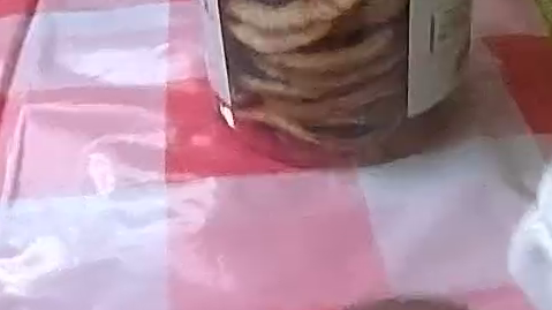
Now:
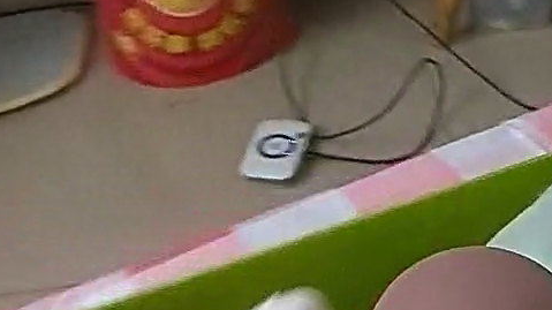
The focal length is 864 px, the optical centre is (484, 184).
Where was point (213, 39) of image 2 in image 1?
out of view
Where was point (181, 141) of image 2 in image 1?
out of view
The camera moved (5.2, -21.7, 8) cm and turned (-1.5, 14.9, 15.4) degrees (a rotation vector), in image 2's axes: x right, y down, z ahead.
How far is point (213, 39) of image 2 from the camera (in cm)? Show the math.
Same point in image 1: out of view, so can't triangulate
Depth ~ 98.2 cm
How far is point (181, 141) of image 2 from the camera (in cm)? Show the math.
Same point in image 1: out of view, so can't triangulate
Depth ~ 93.4 cm
